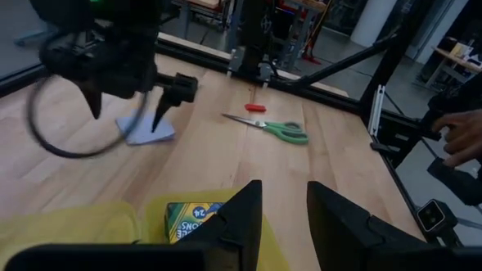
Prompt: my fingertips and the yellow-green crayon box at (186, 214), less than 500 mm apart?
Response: yep

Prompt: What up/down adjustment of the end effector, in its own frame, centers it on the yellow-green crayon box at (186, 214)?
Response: 115 mm down

